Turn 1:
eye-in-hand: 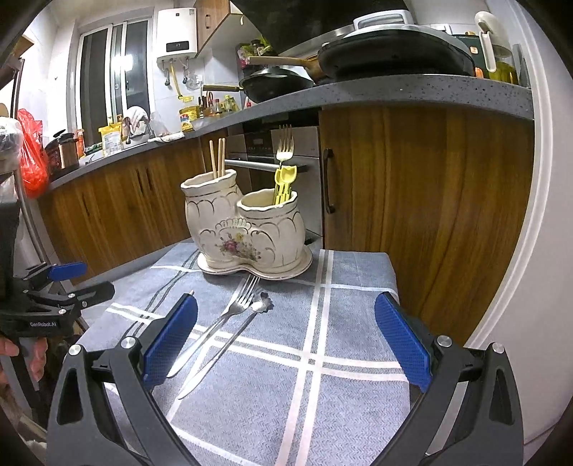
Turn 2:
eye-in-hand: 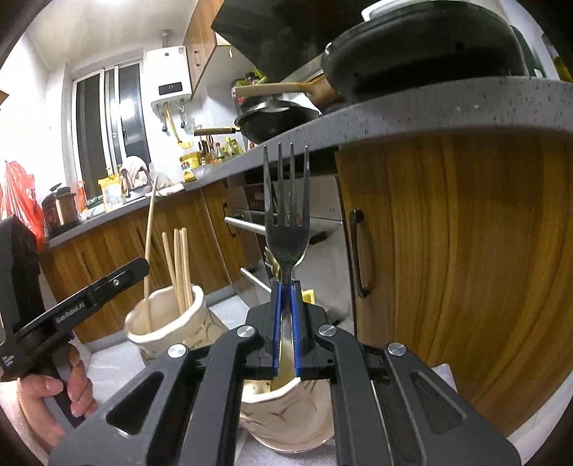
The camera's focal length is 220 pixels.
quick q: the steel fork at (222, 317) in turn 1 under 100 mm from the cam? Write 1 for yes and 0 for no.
0
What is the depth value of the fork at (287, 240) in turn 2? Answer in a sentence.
The camera is 127 mm from the fork at (287, 240) in turn 2.
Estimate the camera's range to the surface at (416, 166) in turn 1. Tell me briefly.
301 mm.
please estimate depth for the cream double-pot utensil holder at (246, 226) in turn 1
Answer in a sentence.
The depth is 272 mm.
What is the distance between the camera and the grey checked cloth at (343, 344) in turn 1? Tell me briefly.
Roughly 207 mm.
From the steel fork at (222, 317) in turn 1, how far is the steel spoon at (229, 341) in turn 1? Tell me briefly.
About 42 mm, straight-line.
